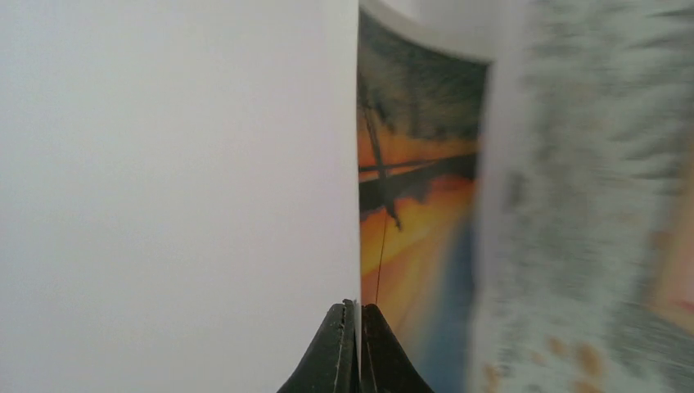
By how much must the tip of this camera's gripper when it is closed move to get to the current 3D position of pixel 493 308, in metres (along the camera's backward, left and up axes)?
(-0.387, -0.196, -0.120)

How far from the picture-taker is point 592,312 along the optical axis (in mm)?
335

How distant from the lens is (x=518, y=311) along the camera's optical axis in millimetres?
434

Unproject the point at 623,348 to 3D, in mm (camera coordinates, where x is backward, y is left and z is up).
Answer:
(-308, -241, -134)

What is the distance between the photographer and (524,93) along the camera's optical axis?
400 millimetres

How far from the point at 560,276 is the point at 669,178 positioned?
144 millimetres

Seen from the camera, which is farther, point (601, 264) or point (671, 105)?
point (601, 264)

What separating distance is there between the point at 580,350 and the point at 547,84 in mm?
274

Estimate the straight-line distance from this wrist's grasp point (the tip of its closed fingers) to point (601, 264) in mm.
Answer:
327

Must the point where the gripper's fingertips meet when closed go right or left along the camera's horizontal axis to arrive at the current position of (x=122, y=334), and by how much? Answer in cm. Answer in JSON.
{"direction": "left", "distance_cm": 28.9}

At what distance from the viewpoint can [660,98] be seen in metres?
0.270

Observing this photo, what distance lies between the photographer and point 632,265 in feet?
0.974

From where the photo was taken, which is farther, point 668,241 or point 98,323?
point 98,323

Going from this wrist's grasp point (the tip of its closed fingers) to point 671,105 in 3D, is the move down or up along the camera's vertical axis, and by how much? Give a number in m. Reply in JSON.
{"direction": "up", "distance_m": 0.102}

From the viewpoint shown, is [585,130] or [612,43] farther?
[585,130]

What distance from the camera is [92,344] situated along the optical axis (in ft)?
1.461

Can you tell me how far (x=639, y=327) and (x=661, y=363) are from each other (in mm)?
28

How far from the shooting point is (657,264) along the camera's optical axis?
0.907 ft

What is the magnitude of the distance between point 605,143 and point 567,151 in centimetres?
4.1

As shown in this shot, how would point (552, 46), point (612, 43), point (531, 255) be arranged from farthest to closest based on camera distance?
point (531, 255)
point (552, 46)
point (612, 43)

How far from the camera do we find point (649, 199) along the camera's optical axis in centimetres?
28.1

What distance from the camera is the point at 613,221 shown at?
12.23 inches

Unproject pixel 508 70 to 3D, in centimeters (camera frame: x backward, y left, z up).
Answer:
(-39.1, -17.8, 13.8)

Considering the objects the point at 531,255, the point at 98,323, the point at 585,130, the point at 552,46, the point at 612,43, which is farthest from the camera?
the point at 98,323

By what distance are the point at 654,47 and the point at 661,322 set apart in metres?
0.215

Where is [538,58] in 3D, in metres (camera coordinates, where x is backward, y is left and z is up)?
(-0.382, -0.207, 0.149)

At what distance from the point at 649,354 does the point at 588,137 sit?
7.51 inches
